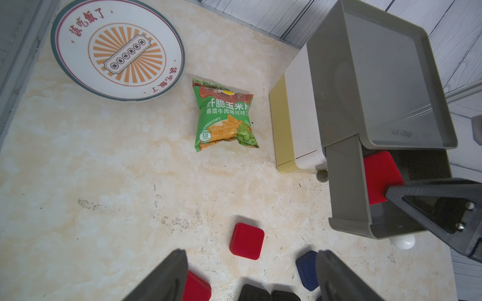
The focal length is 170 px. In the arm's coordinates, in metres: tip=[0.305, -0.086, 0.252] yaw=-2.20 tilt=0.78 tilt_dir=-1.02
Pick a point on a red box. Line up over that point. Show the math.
Red box: pixel (248, 235)
Where the gripper would land: (201, 218)
Offset right in the picture ≈ 0.087 m
Offset up in the picture ≈ -0.029 m
Picture right, in the arm's axes = (cos(yaw), sin(yaw)) = (cos(-2.20), sin(-2.20)) = (-0.589, -0.808)
Picture up, in the arm's axes = (-sin(yaw), cos(yaw)) = (0.808, -0.589)
Move = offset right · picture right + offset up · picture up = 0.087 · (-0.589, -0.808) + (-0.029) · (0.808, -0.589) = (-0.075, -0.053) m
New position = tip + move = (0.305, -0.086) + (-0.075, -0.053) = (0.230, -0.139) m
Length of the move = √((-0.075)² + (-0.053)²) = 0.092 m
Lined up to begin with (within 0.02 m)? 0.092 ≥ 0.02, so no
